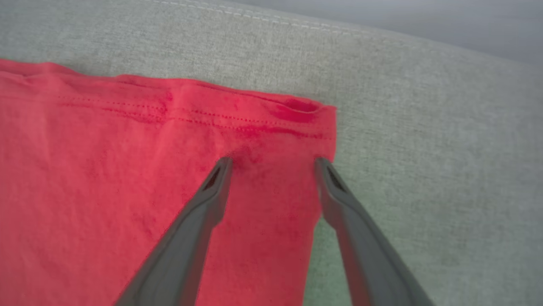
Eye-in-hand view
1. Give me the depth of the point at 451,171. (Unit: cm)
~12.8cm
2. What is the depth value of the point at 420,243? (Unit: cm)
~12.1cm
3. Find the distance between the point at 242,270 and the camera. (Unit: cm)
~10.9cm
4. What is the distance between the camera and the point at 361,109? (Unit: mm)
~136mm
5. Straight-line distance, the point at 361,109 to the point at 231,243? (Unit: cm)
~11.5cm
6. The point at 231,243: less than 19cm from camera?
yes
